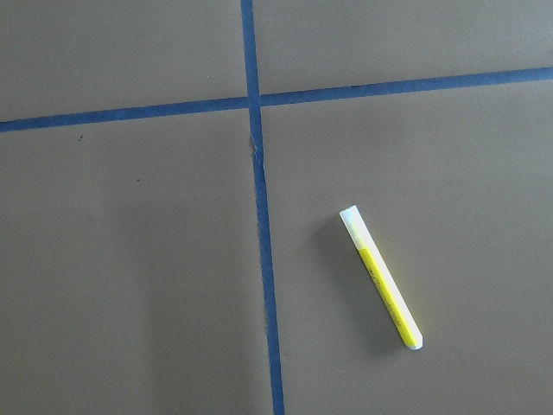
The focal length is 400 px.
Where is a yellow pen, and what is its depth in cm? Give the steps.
Location: (392, 298)
Endpoints: (347, 208), (417, 349)
Size in pixels = sqrt((417 - 347)**2 + (349 - 208)**2) = 157 px
True size ~ 13.3 cm
Distance from the camera = focal length * true size / size in pixels = 400 * 13.3 / 157 = 33.9 cm
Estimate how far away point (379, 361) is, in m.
0.352
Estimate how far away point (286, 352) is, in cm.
35.6
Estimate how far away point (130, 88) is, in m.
0.356
